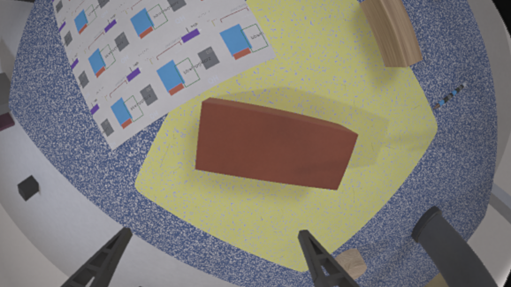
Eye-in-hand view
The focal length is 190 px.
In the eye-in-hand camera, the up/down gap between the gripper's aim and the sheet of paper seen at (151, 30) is 144 mm up.
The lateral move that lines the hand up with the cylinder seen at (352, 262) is 205 mm right.
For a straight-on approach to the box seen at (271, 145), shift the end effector 44 mm right and 38 mm up.
